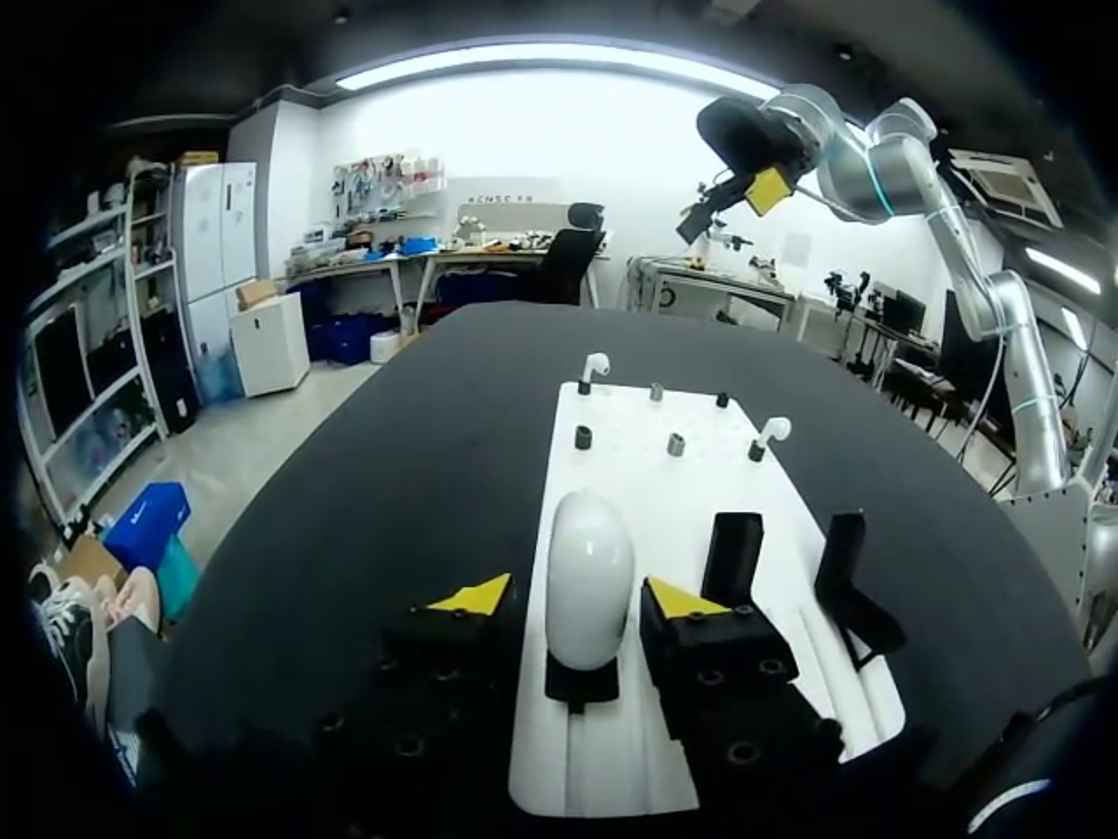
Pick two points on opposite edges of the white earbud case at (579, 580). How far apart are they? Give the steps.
True size ~ 2.2 cm
Endpoints: (546, 579), (632, 582)
Apparent size = sqrt((632 - 546)**2 + (582 - 579)**2) = 86 px
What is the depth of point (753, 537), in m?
0.12
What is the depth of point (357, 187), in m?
2.24
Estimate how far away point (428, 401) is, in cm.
29.1
